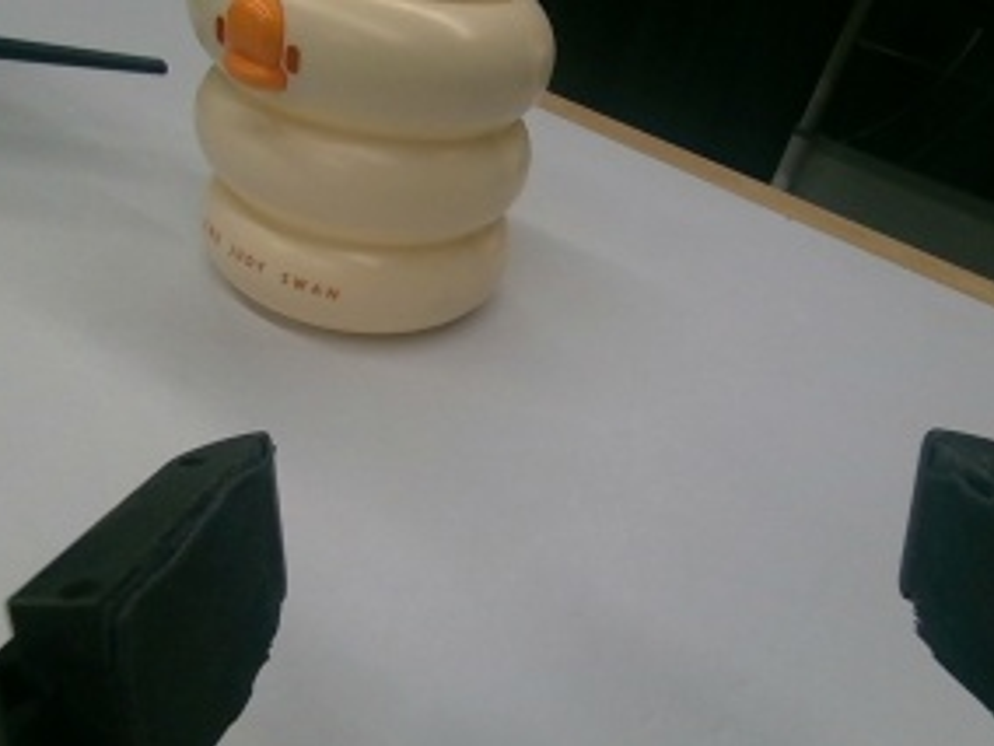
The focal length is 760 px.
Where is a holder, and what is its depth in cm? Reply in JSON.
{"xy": [369, 159], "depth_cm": 20.3}
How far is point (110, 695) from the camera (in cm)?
6.0
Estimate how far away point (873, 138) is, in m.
1.62
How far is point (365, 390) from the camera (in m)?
0.23
